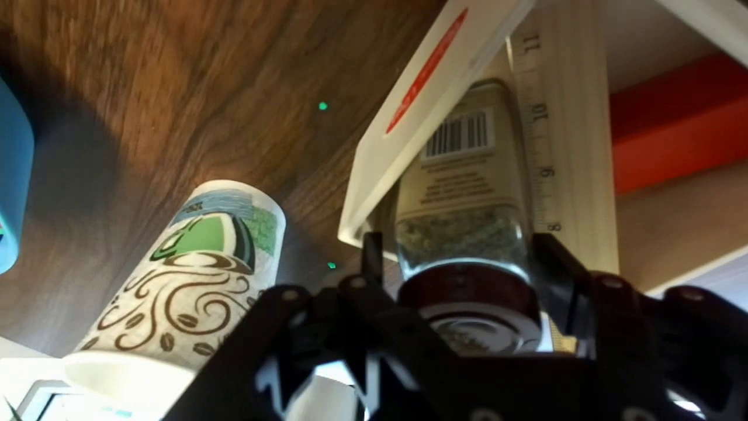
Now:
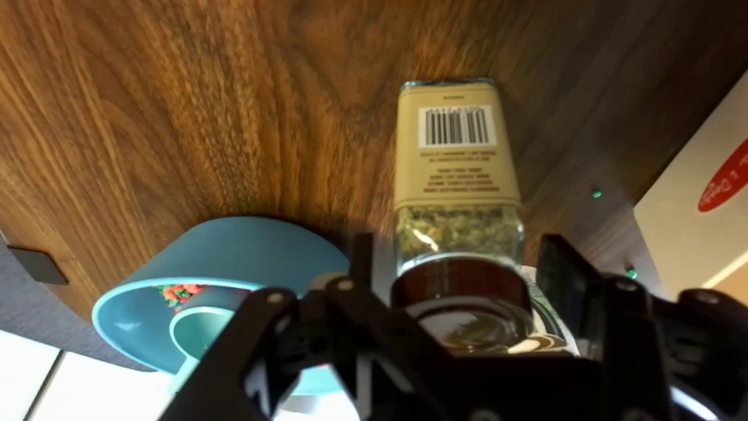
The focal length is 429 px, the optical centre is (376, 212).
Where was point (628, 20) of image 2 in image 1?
out of view
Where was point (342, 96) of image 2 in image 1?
out of view
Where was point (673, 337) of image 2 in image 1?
on the gripper
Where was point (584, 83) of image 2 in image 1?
out of view
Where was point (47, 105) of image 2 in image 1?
out of view
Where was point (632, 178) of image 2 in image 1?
[358, 96]
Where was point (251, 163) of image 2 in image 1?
out of view
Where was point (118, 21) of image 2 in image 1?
out of view
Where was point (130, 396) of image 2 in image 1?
out of view
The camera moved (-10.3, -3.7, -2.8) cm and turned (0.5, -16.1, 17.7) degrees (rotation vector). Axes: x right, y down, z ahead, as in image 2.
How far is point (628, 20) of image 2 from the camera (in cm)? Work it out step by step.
Same point in image 1: out of view, so can't triangulate
Estimated depth ≈ 16.1 cm
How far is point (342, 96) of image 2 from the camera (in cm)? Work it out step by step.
Same point in image 1: out of view, so can't triangulate
Estimated depth ≈ 19.5 cm
